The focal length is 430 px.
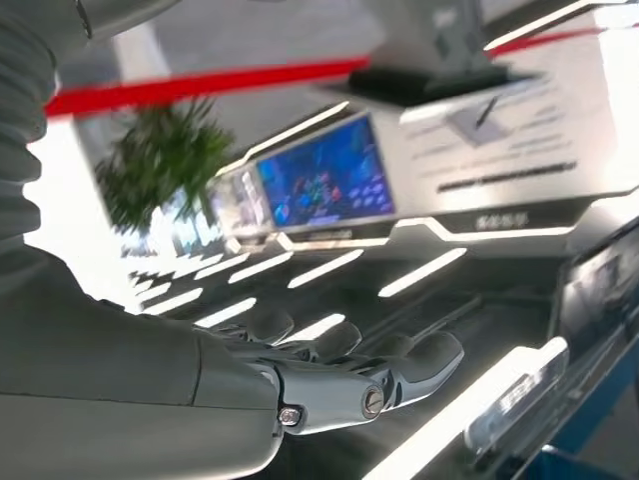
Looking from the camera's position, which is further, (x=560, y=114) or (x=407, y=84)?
(x=560, y=114)

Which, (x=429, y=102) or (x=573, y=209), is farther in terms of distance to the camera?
(x=573, y=209)

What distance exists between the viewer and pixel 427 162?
21.535ft

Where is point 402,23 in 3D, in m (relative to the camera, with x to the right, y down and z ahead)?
(0.168, -0.436, 0.864)

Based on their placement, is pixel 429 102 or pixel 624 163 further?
pixel 624 163

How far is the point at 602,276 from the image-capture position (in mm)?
2372

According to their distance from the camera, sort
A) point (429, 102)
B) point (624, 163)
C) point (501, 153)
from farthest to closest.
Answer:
point (501, 153) → point (624, 163) → point (429, 102)

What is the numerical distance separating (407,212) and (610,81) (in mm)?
3529

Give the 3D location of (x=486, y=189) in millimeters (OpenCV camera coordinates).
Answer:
(2248, -677, 5737)

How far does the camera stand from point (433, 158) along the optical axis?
6.440 m

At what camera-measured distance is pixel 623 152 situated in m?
4.216

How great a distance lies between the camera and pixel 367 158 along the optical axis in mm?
7517

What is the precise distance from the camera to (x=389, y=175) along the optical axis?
7.362m

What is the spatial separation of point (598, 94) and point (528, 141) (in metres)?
0.882

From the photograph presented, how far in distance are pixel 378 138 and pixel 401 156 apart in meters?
0.607

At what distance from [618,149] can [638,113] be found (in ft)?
1.942

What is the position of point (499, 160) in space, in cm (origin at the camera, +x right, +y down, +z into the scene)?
(229.6, -101.0, 543.5)

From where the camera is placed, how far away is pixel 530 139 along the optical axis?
196.84 inches

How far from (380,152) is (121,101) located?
22.330ft

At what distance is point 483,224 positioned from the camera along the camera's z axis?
5927mm

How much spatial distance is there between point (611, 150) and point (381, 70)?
4417 mm

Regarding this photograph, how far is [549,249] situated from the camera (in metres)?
5.101

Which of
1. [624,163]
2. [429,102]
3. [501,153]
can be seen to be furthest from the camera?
[501,153]
